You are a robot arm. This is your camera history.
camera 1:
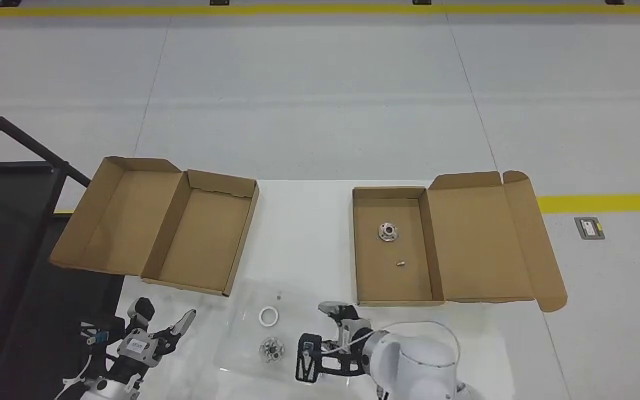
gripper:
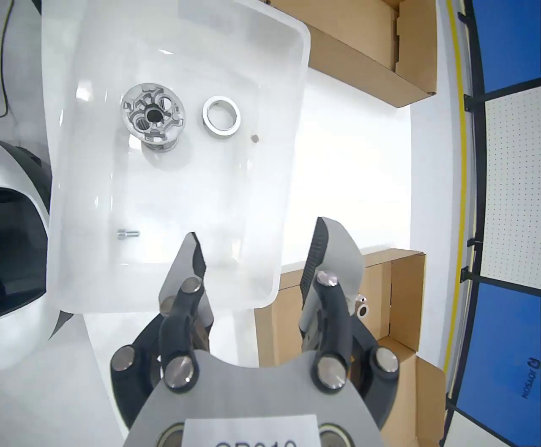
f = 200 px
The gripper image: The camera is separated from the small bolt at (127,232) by 24 centimetres.
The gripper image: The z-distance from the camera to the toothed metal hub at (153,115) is 19 centimetres.
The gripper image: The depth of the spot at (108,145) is 22 centimetres.
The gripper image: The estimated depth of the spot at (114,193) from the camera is 23 centimetres.
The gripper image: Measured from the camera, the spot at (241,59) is 26 centimetres away.
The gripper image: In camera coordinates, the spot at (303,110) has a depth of 32 centimetres.
